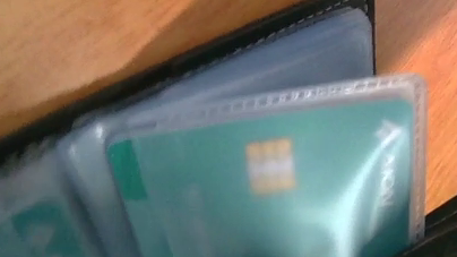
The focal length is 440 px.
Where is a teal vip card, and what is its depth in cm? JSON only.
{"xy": [278, 198], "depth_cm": 8.1}
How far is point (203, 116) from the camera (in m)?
0.075
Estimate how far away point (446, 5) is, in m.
0.139
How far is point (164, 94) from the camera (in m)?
0.077
